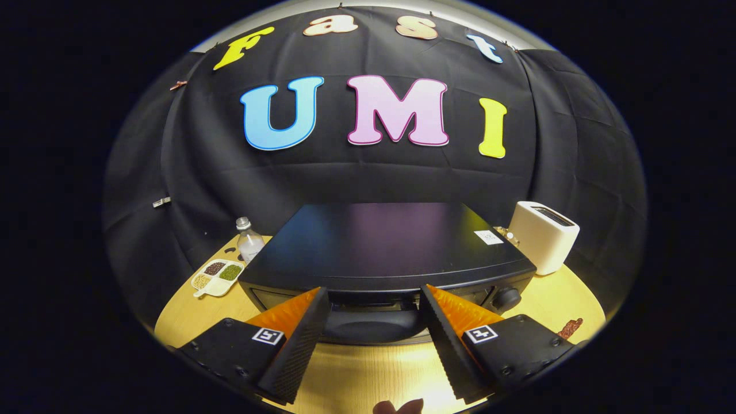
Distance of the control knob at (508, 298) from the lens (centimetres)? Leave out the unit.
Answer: 14.9
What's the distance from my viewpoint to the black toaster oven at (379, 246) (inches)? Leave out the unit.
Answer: 8.1
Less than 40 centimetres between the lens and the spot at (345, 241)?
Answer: Yep.
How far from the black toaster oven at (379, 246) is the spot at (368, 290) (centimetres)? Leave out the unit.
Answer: 7.0
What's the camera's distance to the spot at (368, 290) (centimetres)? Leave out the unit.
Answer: 14.4
